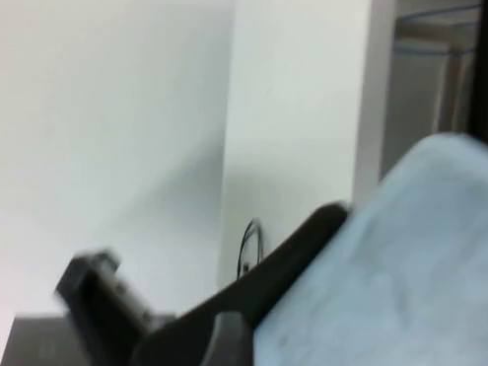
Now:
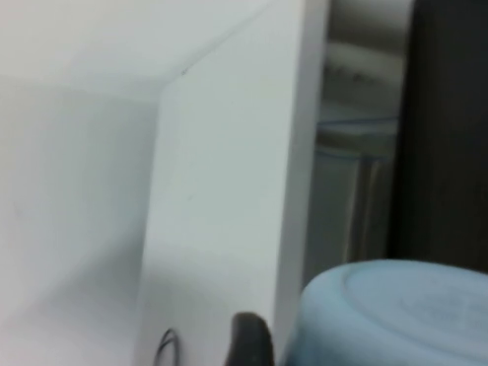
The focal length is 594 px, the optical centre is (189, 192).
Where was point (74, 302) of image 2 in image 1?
[161, 203]
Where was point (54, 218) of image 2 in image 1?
[138, 124]
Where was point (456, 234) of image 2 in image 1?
out of view
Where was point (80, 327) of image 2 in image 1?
[167, 226]
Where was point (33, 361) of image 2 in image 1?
[126, 257]
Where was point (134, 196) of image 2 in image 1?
[213, 101]
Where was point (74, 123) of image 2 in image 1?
[153, 31]
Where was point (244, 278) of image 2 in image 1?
[322, 159]
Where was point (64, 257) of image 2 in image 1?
[149, 162]
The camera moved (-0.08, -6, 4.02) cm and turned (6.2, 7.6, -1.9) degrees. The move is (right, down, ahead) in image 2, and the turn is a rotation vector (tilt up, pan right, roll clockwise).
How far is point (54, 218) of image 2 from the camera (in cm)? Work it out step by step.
Match in image 1: (138, 124)
Lens distortion: small
With the camera's turn undone = (138, 124) rotated by (-6.2, -7.6, 1.9) degrees = (59, 185)
Shift in y = 185 - 218 = -33 px
Pixels from centre = 185 - 192 = -7 px
Depth = (focal length * move down - pixels from centre * move ahead) / shift = (594 * (-6) - (-7) * 4.02) / (-33) = (-3564 - (-28.14)) / (-33) = -3535.86 / (-33) = 107.1 cm
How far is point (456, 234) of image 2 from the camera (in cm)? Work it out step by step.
Match in image 1: out of view, so can't triangulate
Estimated depth ≈ 51.3 cm
